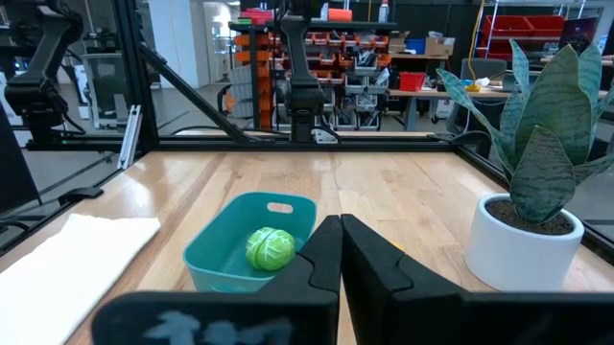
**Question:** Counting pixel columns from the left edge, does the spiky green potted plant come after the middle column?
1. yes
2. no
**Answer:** 1.

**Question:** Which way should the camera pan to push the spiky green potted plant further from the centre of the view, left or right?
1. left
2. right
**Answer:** 1.

